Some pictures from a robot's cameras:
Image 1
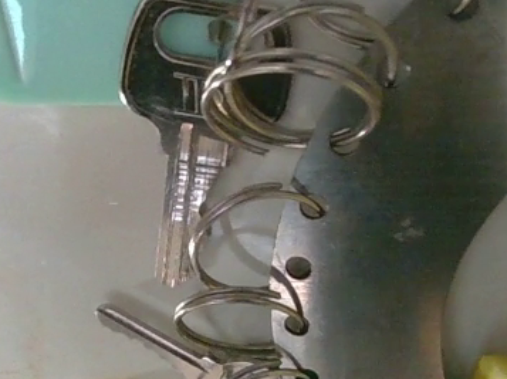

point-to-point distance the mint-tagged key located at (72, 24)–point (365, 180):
2.0 in
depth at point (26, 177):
4.0 in
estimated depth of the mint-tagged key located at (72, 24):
3.4 in
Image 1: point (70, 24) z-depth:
3.4 in
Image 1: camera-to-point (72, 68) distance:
3.5 in
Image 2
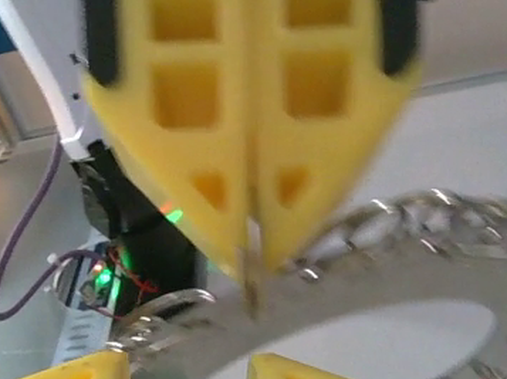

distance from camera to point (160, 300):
18.7 in
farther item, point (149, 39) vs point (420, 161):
Point (420, 161)
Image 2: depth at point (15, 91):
29.0 in
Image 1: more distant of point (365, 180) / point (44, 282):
Point (44, 282)
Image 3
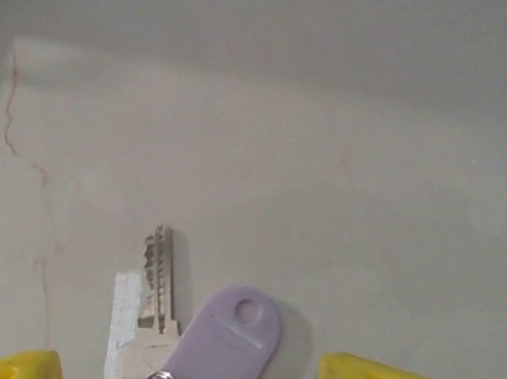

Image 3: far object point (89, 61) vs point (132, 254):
Point (89, 61)
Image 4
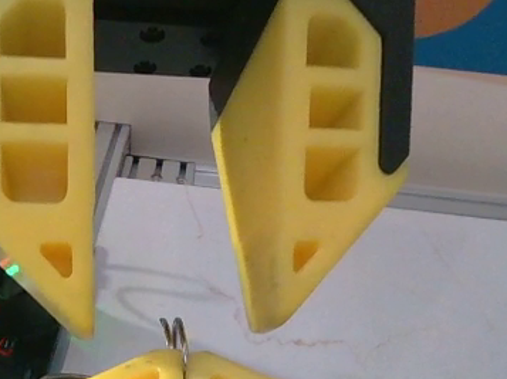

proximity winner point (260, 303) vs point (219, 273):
Point (260, 303)
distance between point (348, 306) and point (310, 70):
18.1 in
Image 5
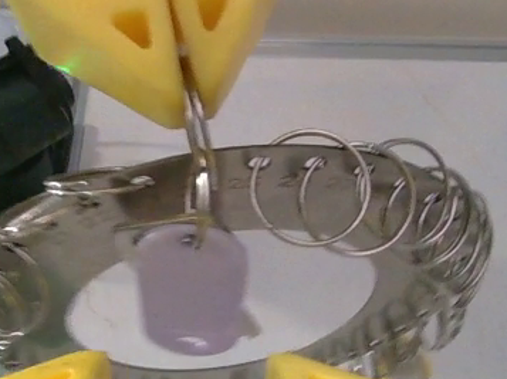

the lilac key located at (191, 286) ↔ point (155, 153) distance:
16.0 in
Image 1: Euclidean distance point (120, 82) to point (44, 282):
1.9 in
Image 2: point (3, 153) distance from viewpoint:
29.4 in
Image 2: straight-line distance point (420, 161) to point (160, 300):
11.2 in
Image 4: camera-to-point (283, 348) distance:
19.1 in
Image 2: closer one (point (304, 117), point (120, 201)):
Point (304, 117)
